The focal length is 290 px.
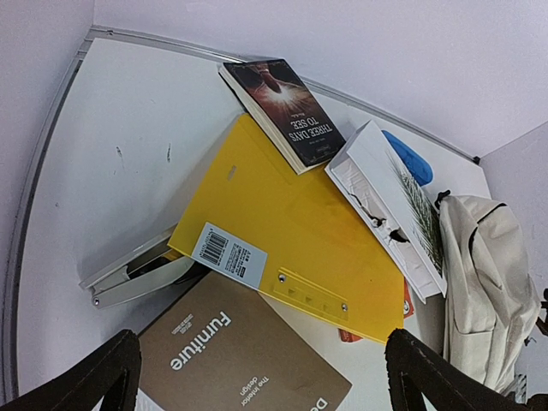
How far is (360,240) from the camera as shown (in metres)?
0.379

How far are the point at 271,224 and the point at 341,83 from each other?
38.4 cm

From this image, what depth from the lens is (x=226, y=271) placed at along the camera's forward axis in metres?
0.259

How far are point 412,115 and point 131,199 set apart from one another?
0.647 meters

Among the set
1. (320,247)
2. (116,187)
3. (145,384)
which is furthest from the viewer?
(320,247)

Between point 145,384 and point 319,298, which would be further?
point 319,298

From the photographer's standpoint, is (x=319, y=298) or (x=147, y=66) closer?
(x=319, y=298)

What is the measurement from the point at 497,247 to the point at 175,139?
59.5cm

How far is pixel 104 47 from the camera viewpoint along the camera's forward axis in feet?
1.155

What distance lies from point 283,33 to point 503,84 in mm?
544

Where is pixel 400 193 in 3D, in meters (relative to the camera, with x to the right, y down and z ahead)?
(0.200, -0.010, 0.407)

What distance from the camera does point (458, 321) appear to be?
37.1 centimetres

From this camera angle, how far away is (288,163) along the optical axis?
39.0 cm

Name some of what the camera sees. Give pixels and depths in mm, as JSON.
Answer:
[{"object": "yellow plastic folder", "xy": [291, 241], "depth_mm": 321}]

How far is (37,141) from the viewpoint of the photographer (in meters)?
0.273

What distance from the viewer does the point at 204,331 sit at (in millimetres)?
249

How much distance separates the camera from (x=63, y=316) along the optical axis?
228mm

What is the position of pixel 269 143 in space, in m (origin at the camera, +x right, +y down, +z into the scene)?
(0.003, -0.078, 0.395)
